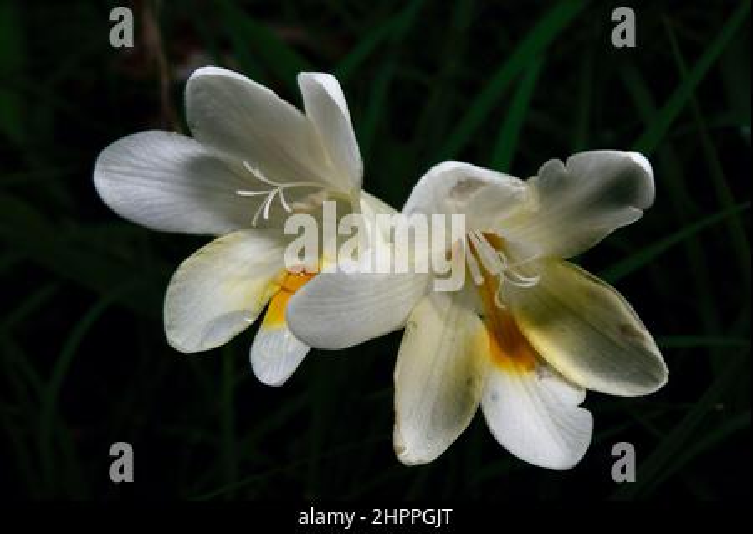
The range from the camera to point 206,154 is 0.271 m.
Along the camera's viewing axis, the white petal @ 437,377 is 0.256 m out.
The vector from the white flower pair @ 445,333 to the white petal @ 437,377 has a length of 0.007 m.
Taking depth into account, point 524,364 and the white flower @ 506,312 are 0.009 m apart.
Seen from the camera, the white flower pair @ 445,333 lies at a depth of 0.258 m.
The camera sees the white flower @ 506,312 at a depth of 0.263 m.
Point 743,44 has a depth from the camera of 0.328 m.
